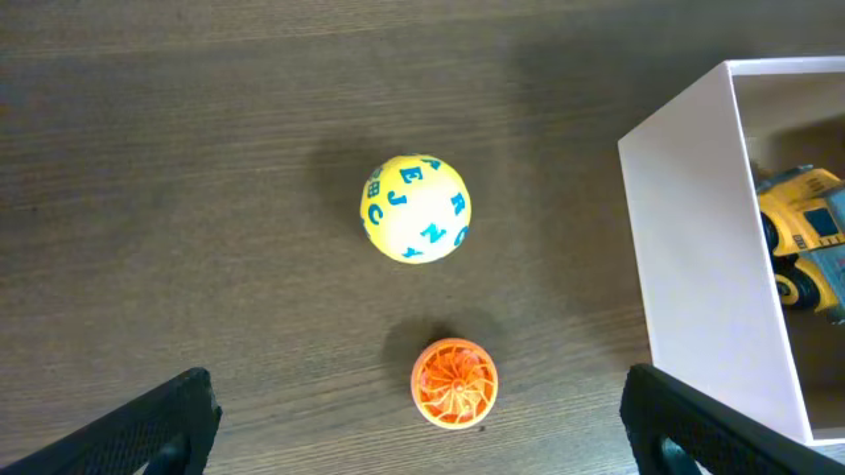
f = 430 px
**Would the orange ribbed disc toy be too wide to fit between fingers spread 10 centimeters apart?
a. Yes
b. No**
b

**is a 4.7 centimeters opening between the fingers too small for the lettered yellow ball?
a. Yes
b. No**
a

**Against the orange ribbed disc toy, is the lettered yellow ball down or up in the picture?
a. down
b. up**
b

